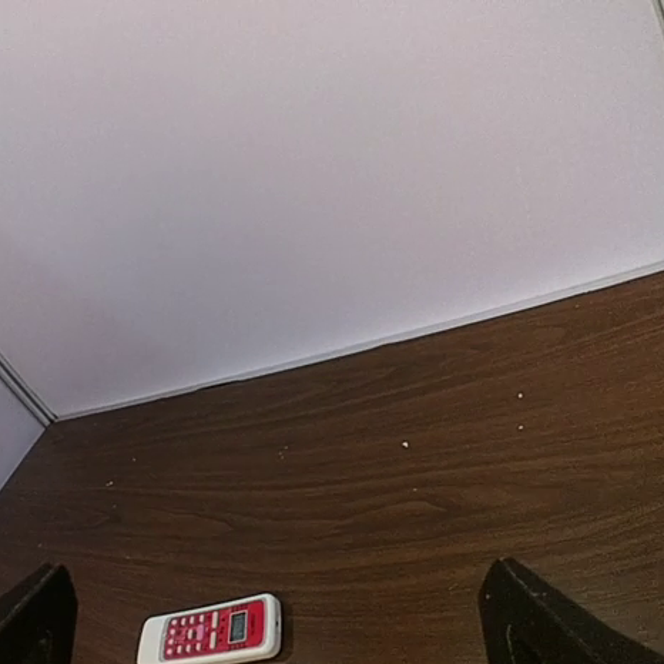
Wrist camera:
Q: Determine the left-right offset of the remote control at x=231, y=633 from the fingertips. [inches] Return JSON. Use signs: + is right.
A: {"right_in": -1.3}
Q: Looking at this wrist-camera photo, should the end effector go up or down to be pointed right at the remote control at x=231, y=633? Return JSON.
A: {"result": "down"}
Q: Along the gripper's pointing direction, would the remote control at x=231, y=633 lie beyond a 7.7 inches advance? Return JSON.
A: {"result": false}
